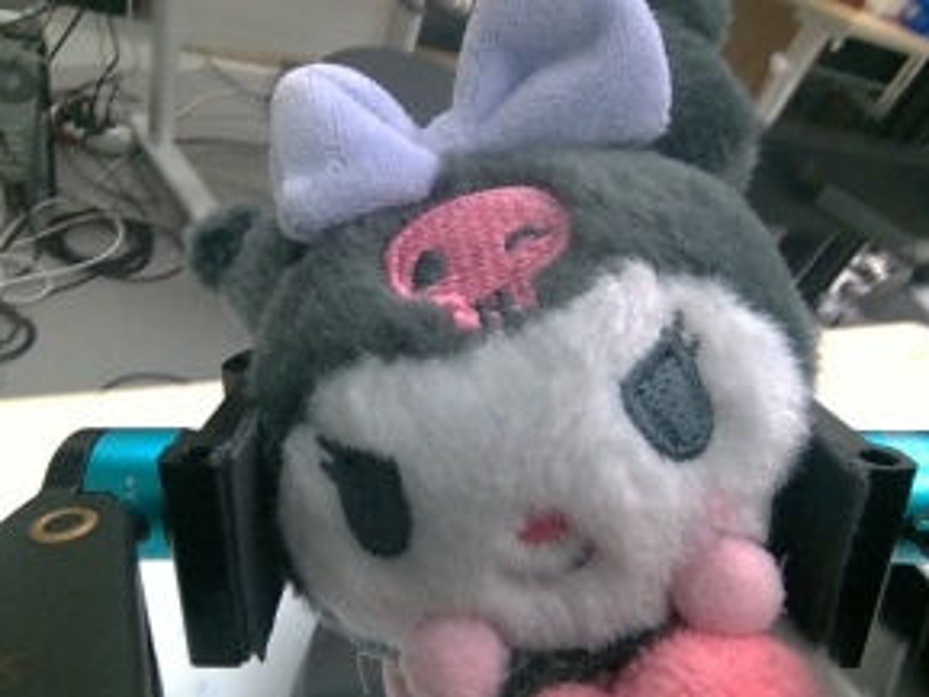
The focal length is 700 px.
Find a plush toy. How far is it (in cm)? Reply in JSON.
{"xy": [503, 281], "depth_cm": 7.1}
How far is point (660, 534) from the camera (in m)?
0.067
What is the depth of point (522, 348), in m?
0.067
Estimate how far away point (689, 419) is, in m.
0.068
